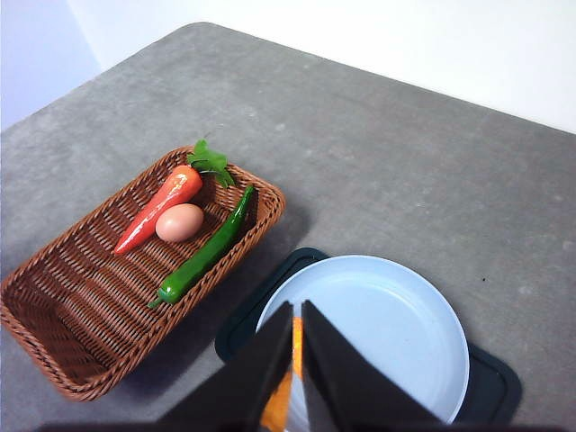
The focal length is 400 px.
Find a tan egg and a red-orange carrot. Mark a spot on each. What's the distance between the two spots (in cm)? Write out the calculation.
Tan egg: pixel (178, 222), depth ≈ 48.6 cm
Red-orange carrot: pixel (157, 211), depth ≈ 49.8 cm
Offset in the image plane ≈ 3.2 cm
Depth offset = 49.8 − 48.6 = 1.2 cm
Straight-line distance = √(offset in the image plane² + depth offset²) = √(3.2² + 1.2²) = 3.4 cm
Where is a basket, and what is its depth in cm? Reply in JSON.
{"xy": [54, 334], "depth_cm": 42.5}
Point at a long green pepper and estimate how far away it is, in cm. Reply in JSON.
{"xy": [202, 256], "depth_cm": 45.6}
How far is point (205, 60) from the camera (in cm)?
82.2
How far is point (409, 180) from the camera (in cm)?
55.2
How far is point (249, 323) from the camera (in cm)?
43.9
